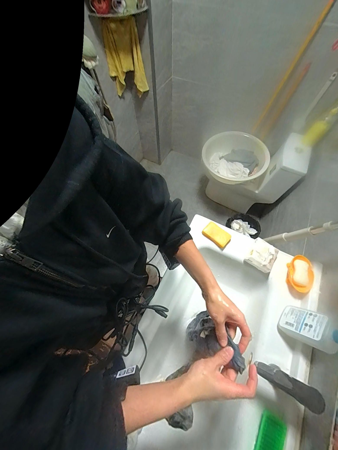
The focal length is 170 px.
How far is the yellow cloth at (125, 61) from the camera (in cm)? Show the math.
Edge pixels: (124, 18), (140, 96)
Physical size ≈ 54.3 cm
Size in the image = √((140 - 124)² + (96 - 18)²) = 80 px
Distance from the camera = focal length · physical size / size in the image = 170 · 54.3 / 80 = 115.4 cm
